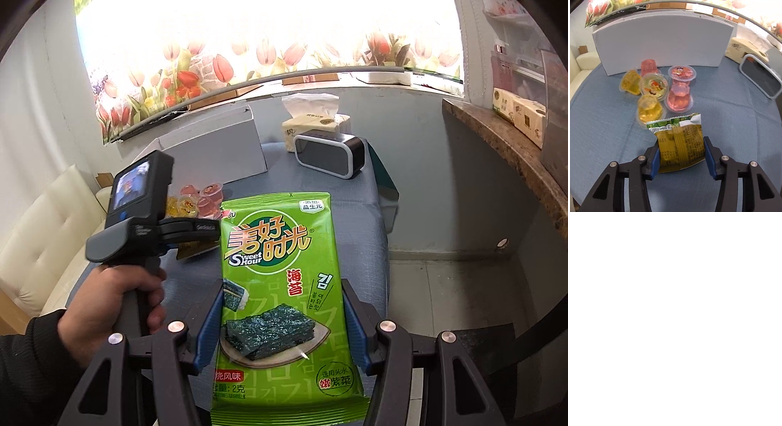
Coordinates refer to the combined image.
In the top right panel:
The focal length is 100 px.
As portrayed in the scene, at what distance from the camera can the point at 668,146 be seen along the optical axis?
0.094m

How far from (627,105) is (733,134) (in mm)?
179

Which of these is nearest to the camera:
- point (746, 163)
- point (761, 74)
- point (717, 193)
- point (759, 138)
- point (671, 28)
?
point (717, 193)

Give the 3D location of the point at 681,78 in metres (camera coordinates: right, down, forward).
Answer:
(0.009, -0.042, 0.147)

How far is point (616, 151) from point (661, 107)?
0.092 meters

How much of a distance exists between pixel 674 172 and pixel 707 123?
8.5cm

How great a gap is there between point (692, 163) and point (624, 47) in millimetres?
235

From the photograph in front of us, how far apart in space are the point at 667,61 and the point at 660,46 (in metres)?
0.044

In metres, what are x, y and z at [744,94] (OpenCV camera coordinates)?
(0.150, -0.028, 0.184)

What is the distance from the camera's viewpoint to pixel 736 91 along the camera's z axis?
0.186m

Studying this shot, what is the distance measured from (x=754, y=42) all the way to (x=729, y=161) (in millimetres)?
344

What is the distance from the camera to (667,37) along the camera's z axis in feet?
0.543

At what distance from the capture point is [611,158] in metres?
0.106

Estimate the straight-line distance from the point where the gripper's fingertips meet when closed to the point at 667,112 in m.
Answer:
0.048

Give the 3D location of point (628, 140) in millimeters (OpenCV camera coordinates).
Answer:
(-68, 48, 123)

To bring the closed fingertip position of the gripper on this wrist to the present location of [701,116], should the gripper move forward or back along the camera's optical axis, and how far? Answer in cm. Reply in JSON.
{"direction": "forward", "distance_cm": 2.2}

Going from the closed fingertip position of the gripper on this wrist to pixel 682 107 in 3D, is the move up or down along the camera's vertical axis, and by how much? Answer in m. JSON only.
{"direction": "up", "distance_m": 0.041}

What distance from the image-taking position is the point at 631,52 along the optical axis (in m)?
0.179

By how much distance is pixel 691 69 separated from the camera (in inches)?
6.21

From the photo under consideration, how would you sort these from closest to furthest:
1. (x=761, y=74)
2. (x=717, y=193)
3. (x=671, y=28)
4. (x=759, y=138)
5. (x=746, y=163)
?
(x=717, y=193), (x=746, y=163), (x=759, y=138), (x=671, y=28), (x=761, y=74)

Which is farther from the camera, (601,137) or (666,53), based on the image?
(666,53)

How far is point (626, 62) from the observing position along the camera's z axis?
196 mm

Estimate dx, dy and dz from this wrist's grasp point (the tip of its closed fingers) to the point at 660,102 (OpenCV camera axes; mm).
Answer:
(-34, -49, 28)

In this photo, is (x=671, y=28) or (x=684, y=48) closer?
(x=671, y=28)

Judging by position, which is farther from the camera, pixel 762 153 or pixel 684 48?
pixel 684 48

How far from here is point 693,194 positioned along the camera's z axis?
0.087 metres

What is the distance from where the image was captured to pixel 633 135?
0.421 feet
